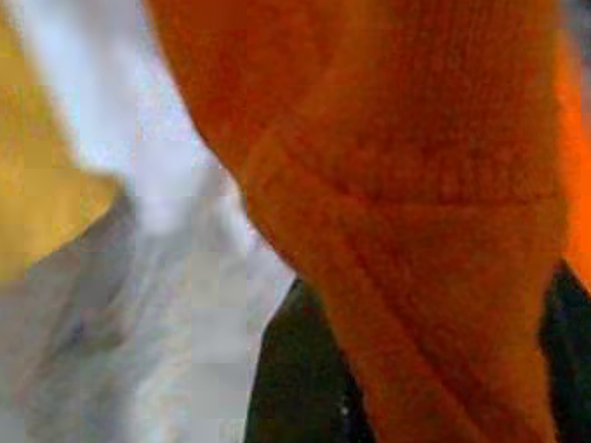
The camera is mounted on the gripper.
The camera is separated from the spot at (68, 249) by eighty-eight centimetres.
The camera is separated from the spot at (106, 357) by eighty-one centimetres.
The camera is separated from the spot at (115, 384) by eighty centimetres.
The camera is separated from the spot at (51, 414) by eighty centimetres.
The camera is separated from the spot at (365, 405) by six centimetres.
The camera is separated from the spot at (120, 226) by eighty-seven centimetres.
